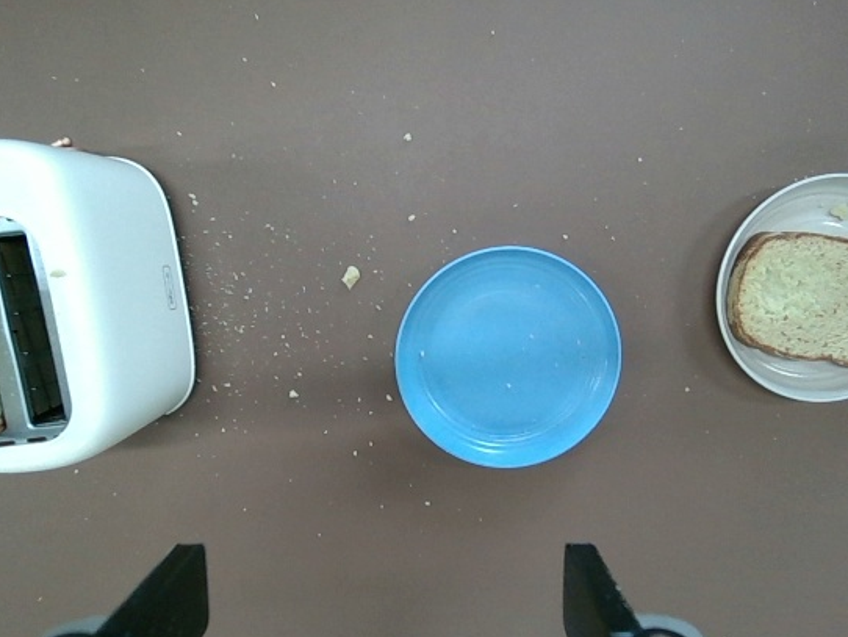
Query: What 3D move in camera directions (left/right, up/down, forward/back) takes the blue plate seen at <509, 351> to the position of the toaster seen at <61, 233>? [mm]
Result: 307 millimeters to the left, 81 millimeters up, 163 millimeters back
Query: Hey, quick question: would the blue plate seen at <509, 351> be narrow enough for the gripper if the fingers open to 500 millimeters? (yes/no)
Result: Yes
